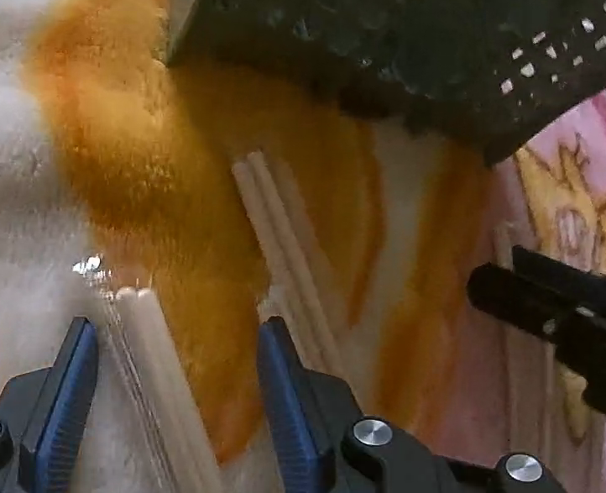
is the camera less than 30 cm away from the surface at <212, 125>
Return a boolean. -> True
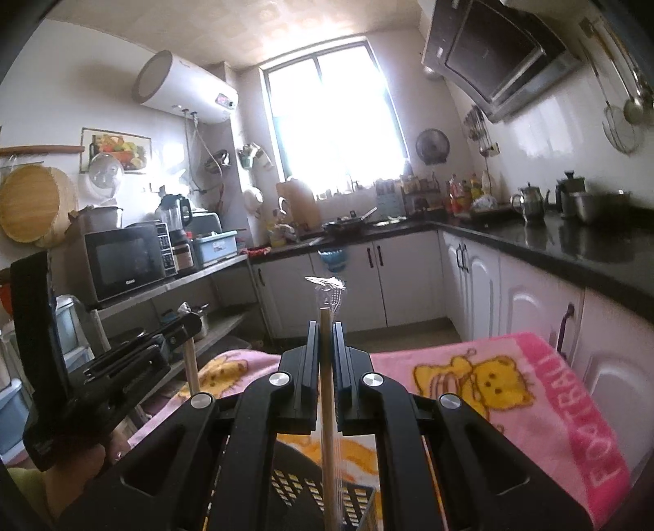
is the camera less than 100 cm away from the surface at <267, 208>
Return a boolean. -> False
